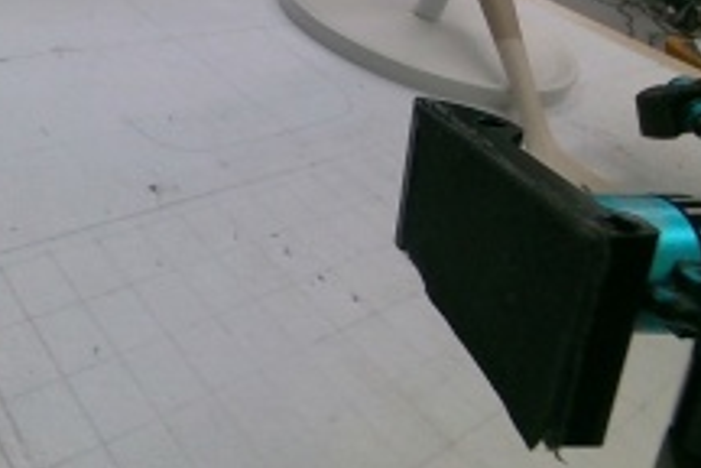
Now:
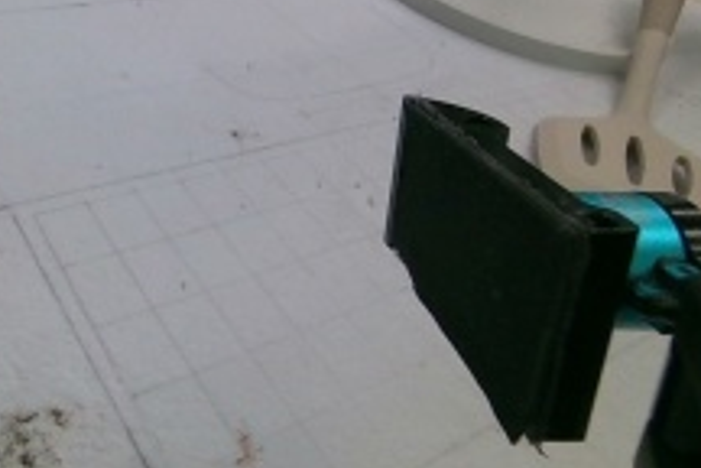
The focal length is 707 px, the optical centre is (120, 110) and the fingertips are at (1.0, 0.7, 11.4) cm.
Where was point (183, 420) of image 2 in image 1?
out of view
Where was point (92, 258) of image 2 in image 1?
[3, 326]
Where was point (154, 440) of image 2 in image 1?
out of view
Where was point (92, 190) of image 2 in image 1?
[6, 254]
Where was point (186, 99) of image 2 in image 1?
[105, 153]
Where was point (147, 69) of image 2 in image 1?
[67, 124]
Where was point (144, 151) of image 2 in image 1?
[61, 210]
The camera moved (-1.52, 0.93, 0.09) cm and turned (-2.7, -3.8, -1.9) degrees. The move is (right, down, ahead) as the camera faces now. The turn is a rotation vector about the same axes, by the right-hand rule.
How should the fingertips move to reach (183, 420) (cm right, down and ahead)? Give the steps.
In image 1: out of view, so can't triangulate
Depth ≈ 18.8 cm
Right of the camera = (x - centre x) × depth / focal length = (183 - 120) × 18.8 / 707 = 1.7 cm
Down from the camera = (y - centre y) × depth / focal length = (420 - 110) × 18.8 / 707 = 8.2 cm
From the fingertips = (right, down, depth) - fingertips = (1.7, 8.2, 18.8) - (1.0, 0.7, 11.4) = (0.7, 7.5, 7.4) cm
Between the fingers? no
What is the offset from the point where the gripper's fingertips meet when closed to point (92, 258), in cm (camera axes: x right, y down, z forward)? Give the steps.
In image 1: (3, 326)
Lens distortion: small
With the camera's turn undone = (3, 326) rotated by (2.7, 3.8, 1.9) degrees = (46, 285)
Parallax in x = 46 - 92 = -46 px
Pixels from centre = 46 - 120 = -74 px
Depth = (focal length × move right - pixels from centre × move ahead) / parallax = (707 × (-1.52) - (-74) × 0.09) / (-46) = (-1074.64 - (-6.66)) / (-46) = -1067.98 / (-46) = 23.2 cm
Right of the camera = (x - centre x) × depth / focal length = (92 - 120) × 23.2 / 707 = -0.9 cm
Down from the camera = (y - centre y) × depth / focal length = (258 - 110) × 23.2 / 707 = 4.9 cm
From the fingertips = (right, down, depth) - fingertips = (-0.9, 4.9, 23.2) - (1.0, 0.7, 11.4) = (-1.9, 4.2, 11.8) cm
Between the fingers? no
